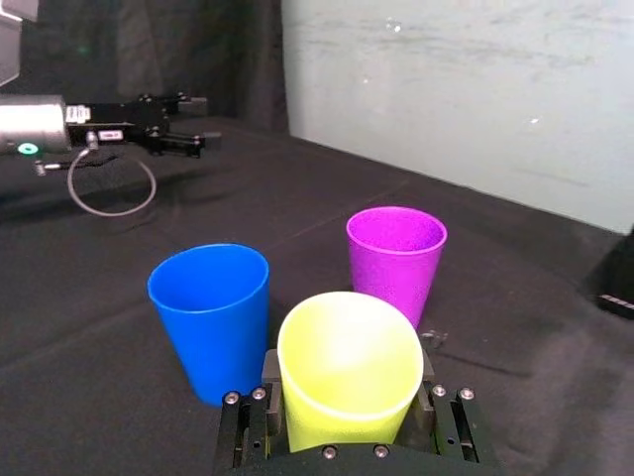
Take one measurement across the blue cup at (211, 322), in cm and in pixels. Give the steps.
Real size ≈ 5.5 cm
Opposite edges: (171, 342), (269, 295)
Size in the image = √((269 − 171)² + (342 − 295)²) = 109 px
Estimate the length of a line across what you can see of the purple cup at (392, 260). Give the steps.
Real size ≈ 5.7 cm
Opposite edges: (348, 246), (434, 274)
Size in the image = √((434 − 348)² + (274 − 246)²) = 90 px
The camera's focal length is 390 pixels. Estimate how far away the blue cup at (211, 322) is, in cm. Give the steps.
Depth = focal length × real size ÷ size in the image = 390 × 5.5 ÷ 109 = 19.7 cm
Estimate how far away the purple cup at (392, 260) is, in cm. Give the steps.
Depth = focal length × real size ÷ size in the image = 390 × 5.7 ÷ 90 = 24.7 cm
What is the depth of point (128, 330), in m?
0.288
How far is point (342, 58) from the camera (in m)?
0.942
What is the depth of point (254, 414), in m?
0.148
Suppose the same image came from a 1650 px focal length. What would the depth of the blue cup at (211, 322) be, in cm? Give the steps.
Depth = focal length × real size ÷ size in the image = 1650 × 5.5 ÷ 109 = 83.3 cm
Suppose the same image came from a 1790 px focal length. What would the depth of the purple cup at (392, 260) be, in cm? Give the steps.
Depth = focal length × real size ÷ size in the image = 1790 × 5.7 ÷ 90 = 113.4 cm
